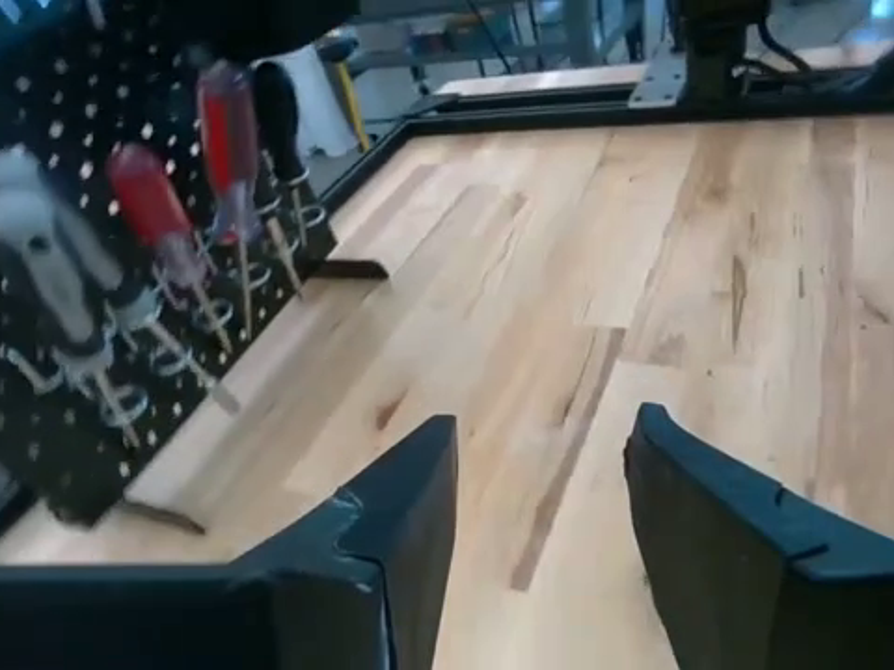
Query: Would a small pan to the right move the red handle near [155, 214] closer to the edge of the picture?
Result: yes
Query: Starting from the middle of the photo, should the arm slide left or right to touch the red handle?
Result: left
